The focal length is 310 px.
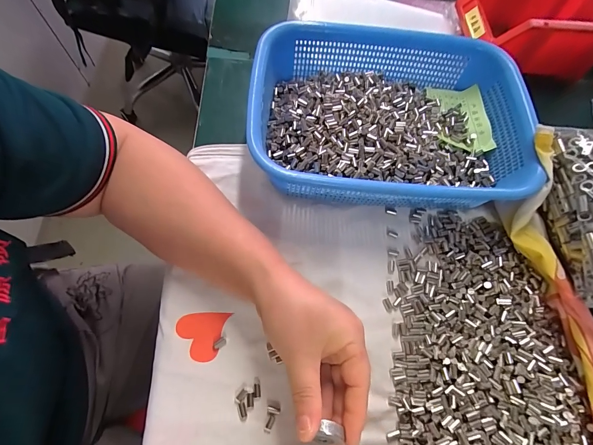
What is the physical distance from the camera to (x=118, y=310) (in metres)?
0.42

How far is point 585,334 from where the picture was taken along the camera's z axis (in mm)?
269

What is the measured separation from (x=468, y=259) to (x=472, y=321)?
0.06 metres

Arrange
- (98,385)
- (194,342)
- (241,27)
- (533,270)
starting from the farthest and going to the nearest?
(241,27), (98,385), (533,270), (194,342)

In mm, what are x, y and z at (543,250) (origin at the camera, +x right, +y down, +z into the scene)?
(233, 27, 296)

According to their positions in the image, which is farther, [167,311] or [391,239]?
[391,239]

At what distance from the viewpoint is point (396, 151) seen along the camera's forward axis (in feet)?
1.09

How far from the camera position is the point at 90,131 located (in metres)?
0.25

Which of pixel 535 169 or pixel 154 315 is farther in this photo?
pixel 154 315

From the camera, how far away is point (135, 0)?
31.63 inches

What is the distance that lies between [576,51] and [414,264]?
1.158 feet

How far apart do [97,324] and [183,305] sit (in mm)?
197

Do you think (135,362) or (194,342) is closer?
(194,342)

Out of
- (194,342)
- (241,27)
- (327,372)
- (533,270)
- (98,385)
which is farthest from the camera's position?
(241,27)

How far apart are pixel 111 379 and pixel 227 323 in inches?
8.76

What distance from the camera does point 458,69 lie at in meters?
0.38

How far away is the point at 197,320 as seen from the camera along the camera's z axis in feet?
0.94

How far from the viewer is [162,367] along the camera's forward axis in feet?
0.88

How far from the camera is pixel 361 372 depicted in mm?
219

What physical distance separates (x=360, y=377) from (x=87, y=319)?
36.2 centimetres

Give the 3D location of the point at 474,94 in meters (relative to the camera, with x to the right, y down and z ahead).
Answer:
(0.218, -0.157, 0.385)

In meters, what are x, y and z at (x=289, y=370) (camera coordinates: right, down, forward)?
(-0.005, 0.103, 0.218)

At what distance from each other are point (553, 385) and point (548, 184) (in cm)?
17.4
